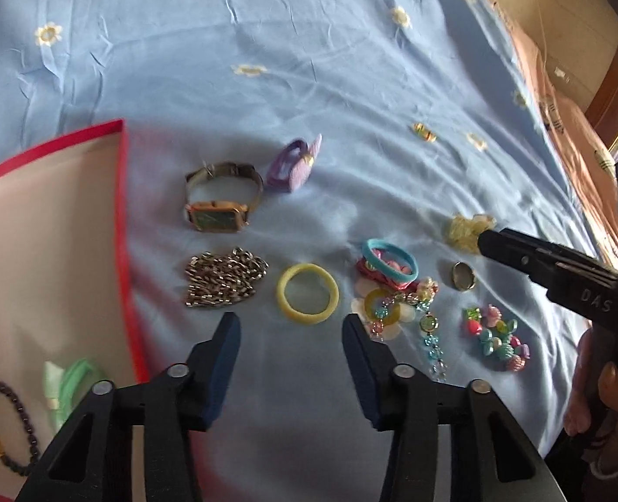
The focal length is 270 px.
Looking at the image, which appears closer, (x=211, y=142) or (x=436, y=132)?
(x=211, y=142)

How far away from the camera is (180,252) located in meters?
0.158

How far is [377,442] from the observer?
0.112m

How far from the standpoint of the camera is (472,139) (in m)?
0.325

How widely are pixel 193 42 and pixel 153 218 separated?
11.37 inches

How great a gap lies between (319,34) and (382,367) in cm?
44.2

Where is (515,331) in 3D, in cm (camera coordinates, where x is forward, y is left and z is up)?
(16.0, -16.6, -6.3)

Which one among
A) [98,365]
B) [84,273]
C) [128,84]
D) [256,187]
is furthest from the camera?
[128,84]

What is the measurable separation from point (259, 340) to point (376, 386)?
0.081 metres

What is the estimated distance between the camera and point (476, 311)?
0.169 m

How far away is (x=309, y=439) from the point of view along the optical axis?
0.360ft

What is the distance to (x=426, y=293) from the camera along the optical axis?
16.7 cm

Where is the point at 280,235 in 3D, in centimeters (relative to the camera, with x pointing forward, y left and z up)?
(17.6, 1.9, 1.0)

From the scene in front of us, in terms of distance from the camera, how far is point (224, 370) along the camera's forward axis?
0.085 metres

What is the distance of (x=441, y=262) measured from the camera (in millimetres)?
188

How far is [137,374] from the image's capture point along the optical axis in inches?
3.68

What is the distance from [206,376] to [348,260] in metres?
0.123

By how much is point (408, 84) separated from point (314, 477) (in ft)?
1.610

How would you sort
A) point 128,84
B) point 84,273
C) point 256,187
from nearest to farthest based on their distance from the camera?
point 84,273
point 256,187
point 128,84

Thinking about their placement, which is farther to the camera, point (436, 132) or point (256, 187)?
point (436, 132)

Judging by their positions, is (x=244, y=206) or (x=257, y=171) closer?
(x=244, y=206)

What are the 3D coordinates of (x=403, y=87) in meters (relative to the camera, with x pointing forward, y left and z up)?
(0.348, -0.152, 0.254)

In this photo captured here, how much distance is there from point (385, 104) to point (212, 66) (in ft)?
0.746
